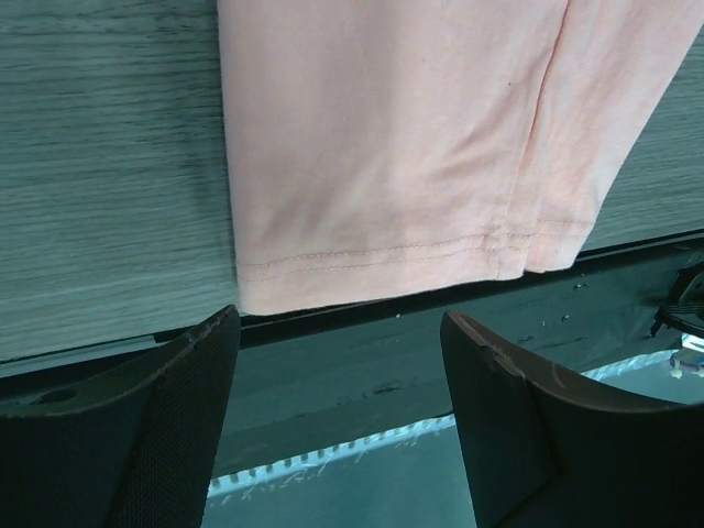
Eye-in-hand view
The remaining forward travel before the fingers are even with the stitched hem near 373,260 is 35mm.
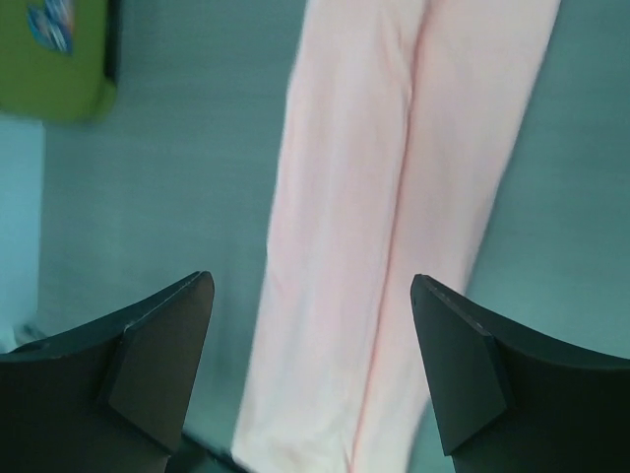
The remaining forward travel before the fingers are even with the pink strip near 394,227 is 132mm.
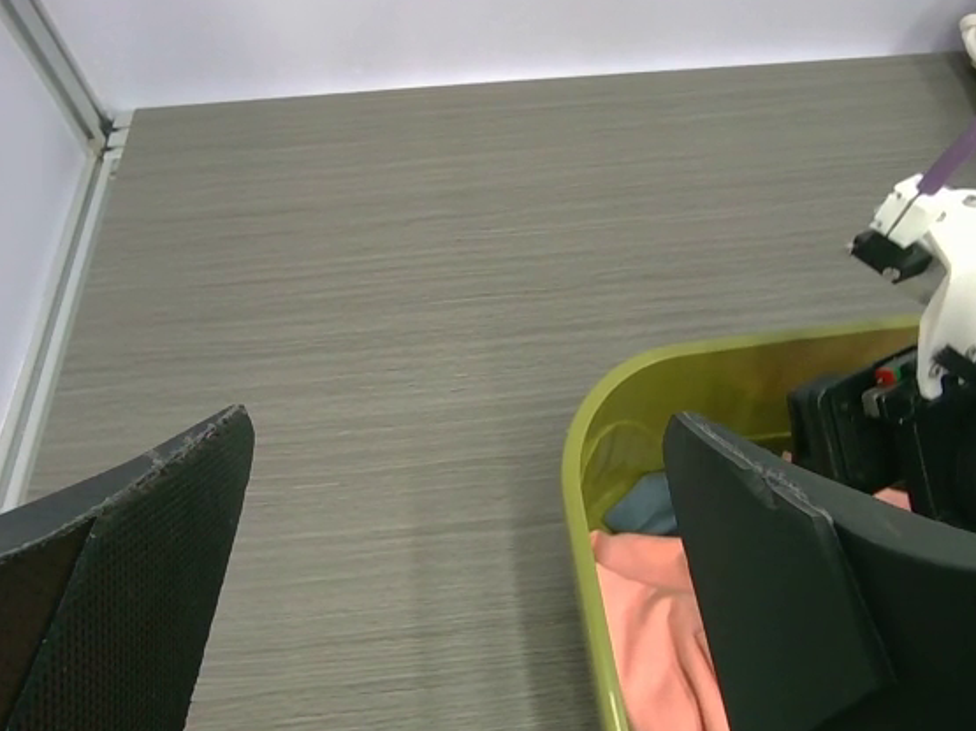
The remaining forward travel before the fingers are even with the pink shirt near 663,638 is 30mm.
